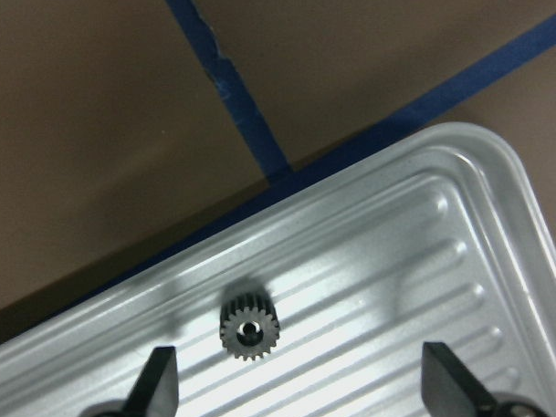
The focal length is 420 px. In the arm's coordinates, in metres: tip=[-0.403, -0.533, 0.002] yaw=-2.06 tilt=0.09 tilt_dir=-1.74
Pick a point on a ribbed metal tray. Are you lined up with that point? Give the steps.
Ribbed metal tray: at (421, 244)
Spot straight below the gripper: (294, 350)
Error right in the picture ~ 0.050 m
Error up in the picture ~ 0.040 m
Picture right, in the arm's axes = (cos(yaw), sin(yaw)) = (cos(-2.06), sin(-2.06)) = (-0.470, -0.883)
Picture up, in the arm's axes = (-sin(yaw), cos(yaw)) = (0.883, -0.470)
Move = error right * picture right + error up * picture up = 0.050 * (-0.470, -0.883) + 0.040 * (0.883, -0.470) = (0.012, -0.063) m
Goal = tip + move = (-0.403, -0.533) + (0.012, -0.063) = (-0.391, -0.596) m
Length of the move = sqrt(0.012**2 + (-0.063)**2) = 0.064 m
Lined up (within 0.02 m)? 0.064 >= 0.02, so no
